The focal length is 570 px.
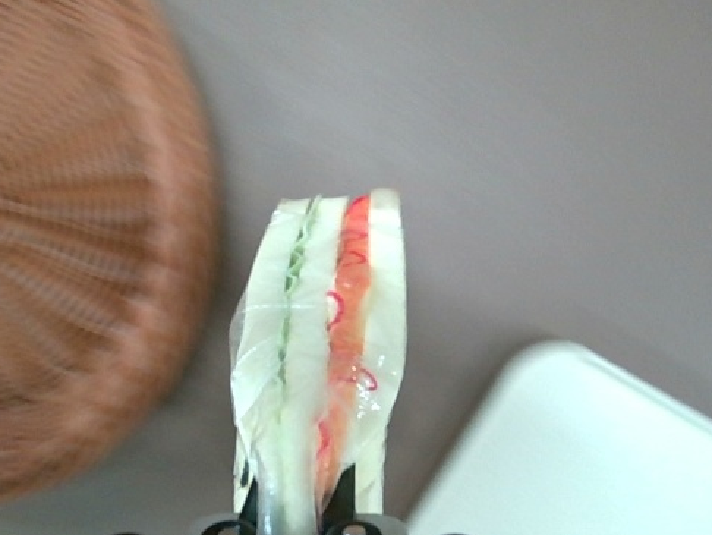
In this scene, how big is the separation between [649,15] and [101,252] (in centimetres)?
30.2

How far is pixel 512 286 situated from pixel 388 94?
0.120 m

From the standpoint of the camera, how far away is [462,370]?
12.40 inches

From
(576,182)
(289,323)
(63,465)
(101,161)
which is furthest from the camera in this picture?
(576,182)

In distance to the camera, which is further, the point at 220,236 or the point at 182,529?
the point at 182,529

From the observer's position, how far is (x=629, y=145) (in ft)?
0.994

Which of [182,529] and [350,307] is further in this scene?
[182,529]

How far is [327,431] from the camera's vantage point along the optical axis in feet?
0.435

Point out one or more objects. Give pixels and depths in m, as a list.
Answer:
- sandwich (317,349): 0.141 m

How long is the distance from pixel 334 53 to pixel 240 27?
0.048m

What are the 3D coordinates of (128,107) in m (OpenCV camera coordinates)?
(-0.110, -0.077, 0.278)

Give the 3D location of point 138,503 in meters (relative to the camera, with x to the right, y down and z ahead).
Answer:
(-0.126, 0.137, 0.318)

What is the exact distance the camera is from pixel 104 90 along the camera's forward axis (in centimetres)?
27.8

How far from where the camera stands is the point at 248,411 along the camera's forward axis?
0.133 m

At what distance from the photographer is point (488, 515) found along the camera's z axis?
0.323 metres

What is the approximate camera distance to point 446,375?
0.315 metres

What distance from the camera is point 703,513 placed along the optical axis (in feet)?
1.069

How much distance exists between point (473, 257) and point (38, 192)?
0.225 metres
